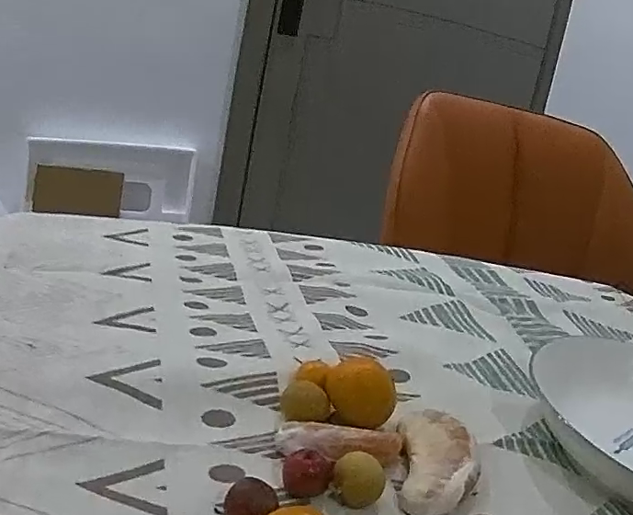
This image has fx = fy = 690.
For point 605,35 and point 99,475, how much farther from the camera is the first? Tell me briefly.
The gap is 53.4 inches.
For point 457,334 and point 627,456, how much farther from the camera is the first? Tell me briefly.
The gap is 5.0 inches.
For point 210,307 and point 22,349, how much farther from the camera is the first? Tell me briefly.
The gap is 4.2 inches.
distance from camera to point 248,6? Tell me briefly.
Approximately 67.9 inches.
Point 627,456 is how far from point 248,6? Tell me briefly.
Estimated: 62.5 inches.
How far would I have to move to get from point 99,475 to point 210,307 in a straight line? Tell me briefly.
~8.1 inches
